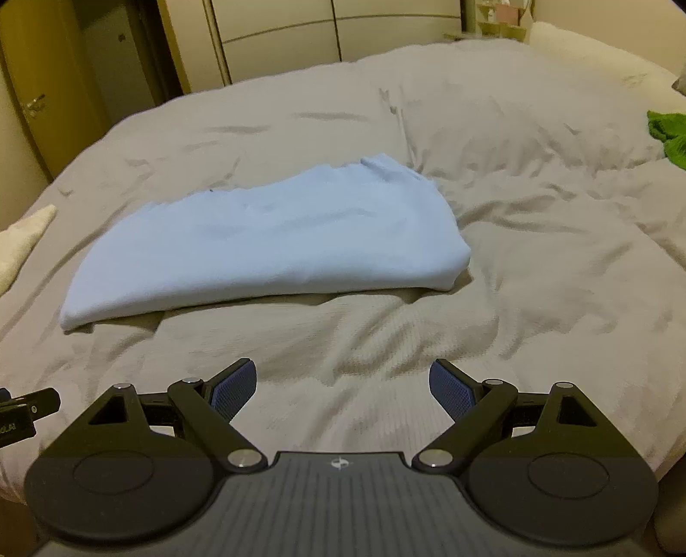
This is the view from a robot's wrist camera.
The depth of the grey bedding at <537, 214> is twelve inches.
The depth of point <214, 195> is sixteen inches.
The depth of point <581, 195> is thirteen inches.
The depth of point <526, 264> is ten inches.
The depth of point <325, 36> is sixty-four inches.
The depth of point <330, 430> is seven inches.
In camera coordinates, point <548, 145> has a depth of fifteen inches.
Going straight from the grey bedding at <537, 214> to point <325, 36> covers eighty inches.
